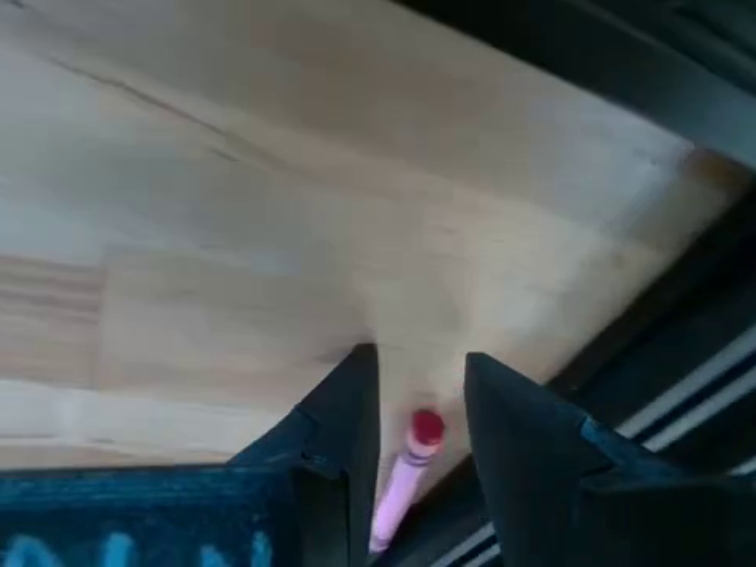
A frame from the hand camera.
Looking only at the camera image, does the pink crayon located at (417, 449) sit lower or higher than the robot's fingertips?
lower
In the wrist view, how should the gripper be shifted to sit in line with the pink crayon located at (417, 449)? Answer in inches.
left 0.1 inches and down 1.2 inches
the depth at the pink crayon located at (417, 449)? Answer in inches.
5.2 inches
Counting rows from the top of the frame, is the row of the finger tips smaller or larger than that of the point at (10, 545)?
smaller
